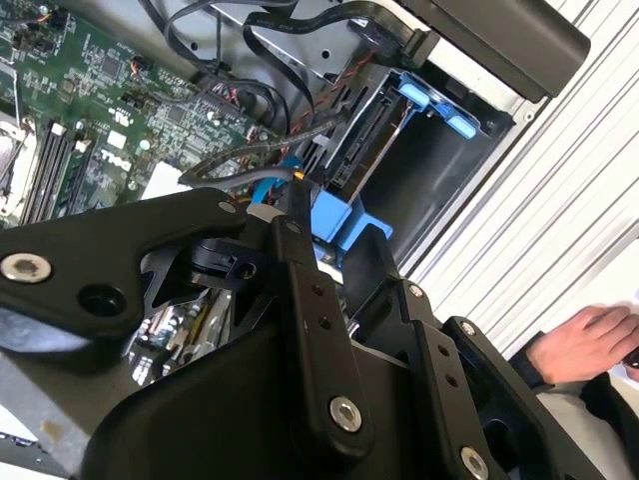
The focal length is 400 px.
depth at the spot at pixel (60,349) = 6 centimetres.
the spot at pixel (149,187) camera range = 36 centimetres.
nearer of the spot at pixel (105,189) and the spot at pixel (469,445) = The spot at pixel (469,445).
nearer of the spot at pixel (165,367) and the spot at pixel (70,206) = The spot at pixel (70,206).
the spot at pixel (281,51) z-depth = 24 centimetres.
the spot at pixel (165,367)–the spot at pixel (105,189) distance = 20 centimetres.
